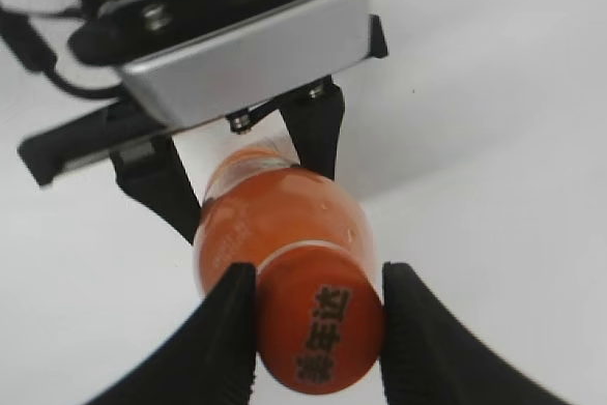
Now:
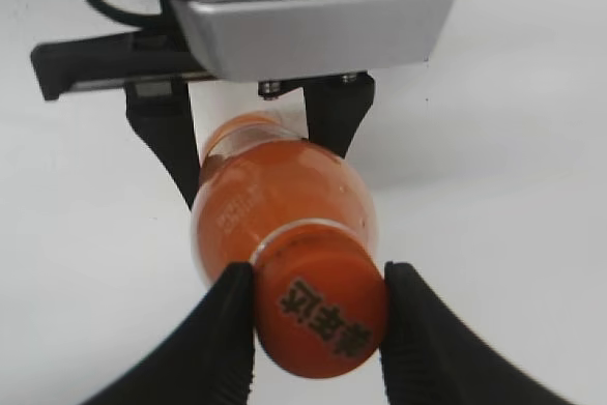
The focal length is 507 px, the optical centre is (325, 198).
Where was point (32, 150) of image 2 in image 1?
[54, 232]
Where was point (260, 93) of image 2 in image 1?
[233, 130]
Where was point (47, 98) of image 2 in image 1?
[41, 183]
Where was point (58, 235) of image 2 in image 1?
[95, 304]
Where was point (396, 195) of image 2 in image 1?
[403, 190]
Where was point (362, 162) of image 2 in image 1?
[360, 169]
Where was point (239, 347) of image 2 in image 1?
on the gripper
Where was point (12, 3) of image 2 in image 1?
[5, 103]
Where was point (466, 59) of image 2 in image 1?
[439, 43]
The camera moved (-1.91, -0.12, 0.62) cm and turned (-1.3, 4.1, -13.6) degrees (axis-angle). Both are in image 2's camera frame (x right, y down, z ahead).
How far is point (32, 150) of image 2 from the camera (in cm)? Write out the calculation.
Match in image 1: (54, 232)
Lens distortion: small
With the camera's turn undone = (54, 232) rotated by (1.3, -4.1, 13.6) degrees = (7, 150)
Parallax in x = 7 − 32 = -25 px
Pixels from centre = 7 − 325 = -318 px
Depth = (focal length × move right − pixels from centre × move ahead) / parallax = (507 × (-1.91) − (-318) × 0.62) / (-25) = (-968.37 − (-197.16)) / (-25) = -771.21 / (-25) = 30.8 cm
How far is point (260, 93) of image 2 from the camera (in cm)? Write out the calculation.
Match in image 1: (233, 130)
Lens distortion: small
With the camera's turn undone = (233, 130) rotated by (1.3, -4.1, 13.6) degrees = (215, 93)
Parallax in x = 215 − 260 = -45 px
Pixels from centre = 215 − 325 = -110 px
Depth = (focal length × move right − pixels from centre × move ahead) / parallax = (507 × (-1.91) − (-110) × 0.62) / (-45) = (-968.37 − (-68.2)) / (-45) = -900.17 / (-45) = 20.0 cm
